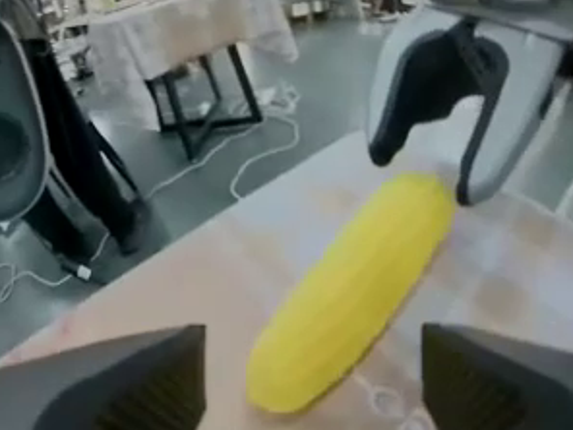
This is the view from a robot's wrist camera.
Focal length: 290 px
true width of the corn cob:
0.050 m
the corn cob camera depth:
0.136 m
